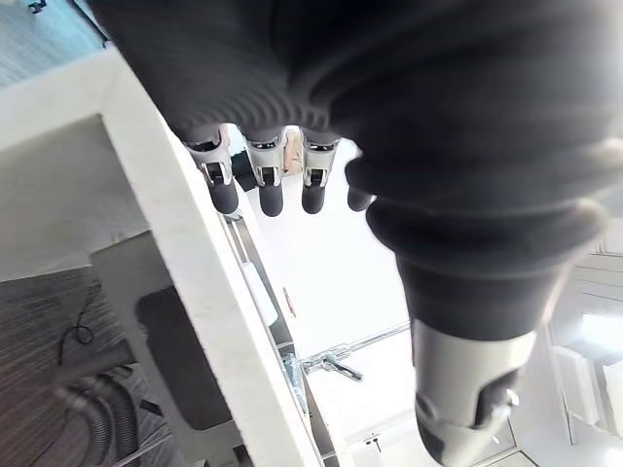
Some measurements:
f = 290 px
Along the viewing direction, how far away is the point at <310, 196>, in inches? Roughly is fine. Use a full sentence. The estimated depth of the point at <310, 196> from the camera is 8 in.
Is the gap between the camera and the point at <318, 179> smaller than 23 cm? yep
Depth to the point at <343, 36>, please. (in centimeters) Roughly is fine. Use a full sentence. In this image, the depth of the point at <343, 36> is roughly 5 cm.
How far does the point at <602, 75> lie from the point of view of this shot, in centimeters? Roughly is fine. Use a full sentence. The point at <602, 75> lies at roughly 4 cm from the camera.
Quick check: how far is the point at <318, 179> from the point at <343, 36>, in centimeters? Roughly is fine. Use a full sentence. The vector from the point at <318, 179> to the point at <343, 36> has a length of 13 cm.
